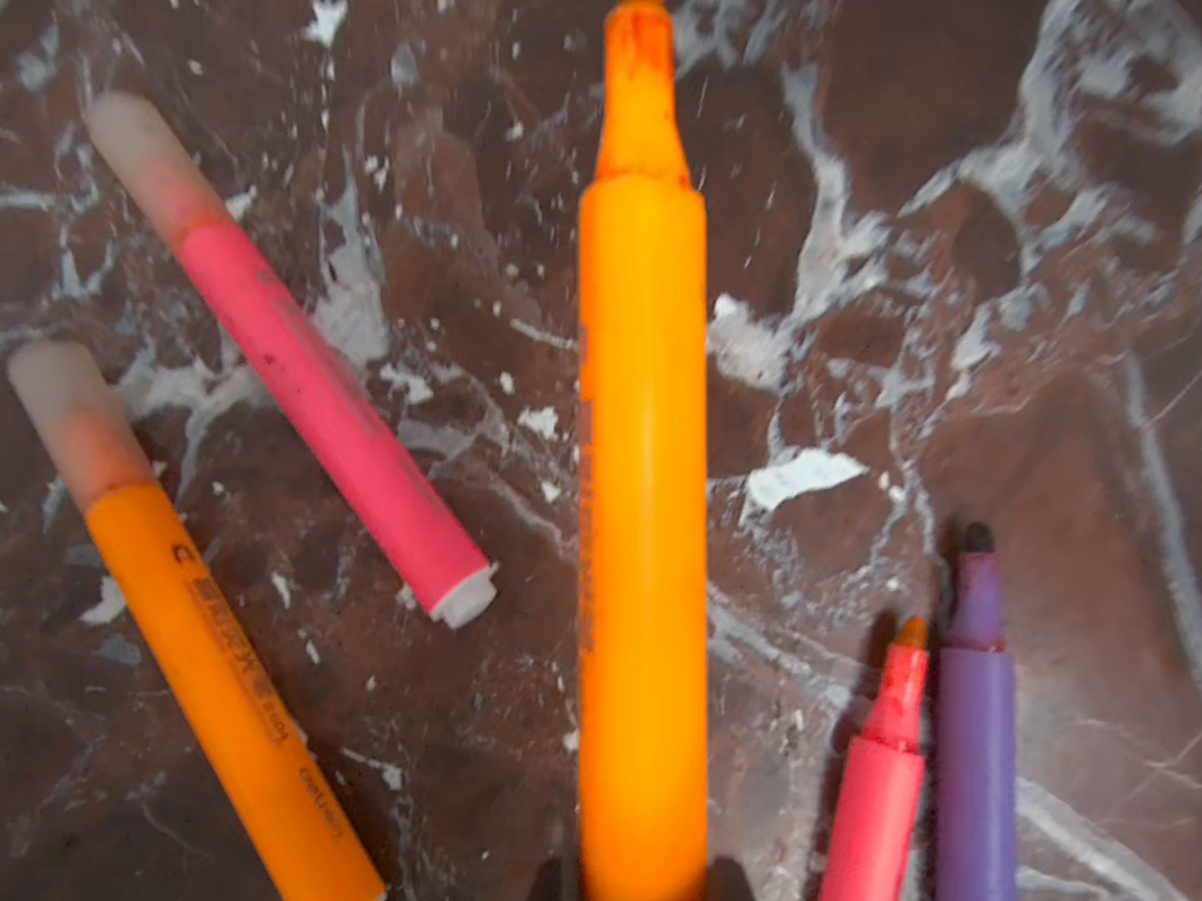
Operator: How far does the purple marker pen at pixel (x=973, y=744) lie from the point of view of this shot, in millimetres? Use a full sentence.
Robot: The z-distance from the camera to the purple marker pen at pixel (x=973, y=744) is 157 millimetres.
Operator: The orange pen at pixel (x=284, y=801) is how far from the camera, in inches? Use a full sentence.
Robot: The orange pen at pixel (x=284, y=801) sits 5.8 inches from the camera.
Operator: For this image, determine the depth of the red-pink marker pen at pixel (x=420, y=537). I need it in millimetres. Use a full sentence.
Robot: The distance from the camera to the red-pink marker pen at pixel (x=420, y=537) is 158 millimetres.
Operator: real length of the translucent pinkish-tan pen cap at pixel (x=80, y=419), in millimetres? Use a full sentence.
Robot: The longest visible dimension of the translucent pinkish-tan pen cap at pixel (x=80, y=419) is 35 millimetres.
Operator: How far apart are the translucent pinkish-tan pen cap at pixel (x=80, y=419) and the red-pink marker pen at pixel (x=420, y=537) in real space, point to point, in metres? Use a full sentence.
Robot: The distance from the translucent pinkish-tan pen cap at pixel (x=80, y=419) to the red-pink marker pen at pixel (x=420, y=537) is 0.076 metres.
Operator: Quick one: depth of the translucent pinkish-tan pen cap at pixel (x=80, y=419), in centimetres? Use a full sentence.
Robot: The distance between the lens and the translucent pinkish-tan pen cap at pixel (x=80, y=419) is 16.0 centimetres.
